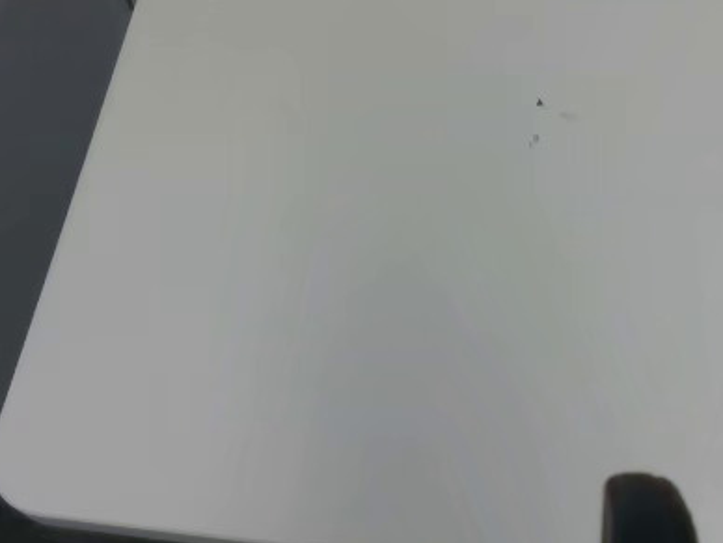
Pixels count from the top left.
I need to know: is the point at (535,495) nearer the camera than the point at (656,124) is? yes
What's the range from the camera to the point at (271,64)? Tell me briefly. Looks like 59cm.
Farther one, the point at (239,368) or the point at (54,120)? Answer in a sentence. The point at (54,120) is the farther one.
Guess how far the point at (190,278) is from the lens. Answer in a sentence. Its depth is about 54cm.
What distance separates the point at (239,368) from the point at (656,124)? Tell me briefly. Roughly 23cm in a straight line.
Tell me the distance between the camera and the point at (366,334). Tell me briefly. Roughly 52cm from the viewpoint.
